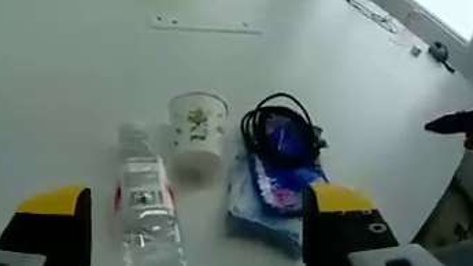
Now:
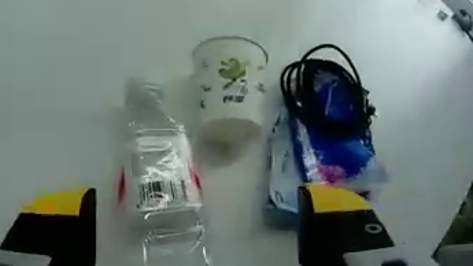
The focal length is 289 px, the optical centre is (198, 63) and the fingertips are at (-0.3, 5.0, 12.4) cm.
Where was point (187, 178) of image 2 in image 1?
[165, 195]
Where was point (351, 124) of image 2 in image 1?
[302, 156]
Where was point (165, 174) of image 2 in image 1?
[148, 187]
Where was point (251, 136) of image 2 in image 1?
[214, 167]
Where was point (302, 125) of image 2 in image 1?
[258, 158]
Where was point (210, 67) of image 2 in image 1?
[181, 115]
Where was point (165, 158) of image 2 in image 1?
[148, 176]
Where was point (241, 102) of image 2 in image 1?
[204, 140]
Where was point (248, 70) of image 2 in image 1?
[209, 117]
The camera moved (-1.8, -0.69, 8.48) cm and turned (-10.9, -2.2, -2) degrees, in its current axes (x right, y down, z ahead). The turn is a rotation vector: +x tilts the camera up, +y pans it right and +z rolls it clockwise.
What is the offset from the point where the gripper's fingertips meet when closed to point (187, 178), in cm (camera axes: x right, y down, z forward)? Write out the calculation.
Match in image 1: (165, 195)
Lens distortion: too large to triangulate
Depth by eye: about 16.4 cm
Right of the camera: about -0.7 cm
Down from the camera: about 7.0 cm
Offset = (right, down, depth) - fingertips = (-0.7, 7.0, 16.4) - (-0.3, 5.0, 12.4) = (-0.4, 2.0, 4.0) cm
Would the fingertips close on that exact spot? no
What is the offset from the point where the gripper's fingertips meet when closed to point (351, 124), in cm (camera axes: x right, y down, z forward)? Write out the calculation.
Match in image 1: (302, 156)
Lens distortion: too large to triangulate
Depth by eye: about 27.2 cm
Right of the camera: about 16.3 cm
Down from the camera: about 6.5 cm
Offset = (right, down, depth) - fingertips = (16.3, 6.5, 27.2) - (-0.3, 5.0, 12.4) = (16.6, 1.5, 14.8) cm
Would the fingertips close on that exact spot? no
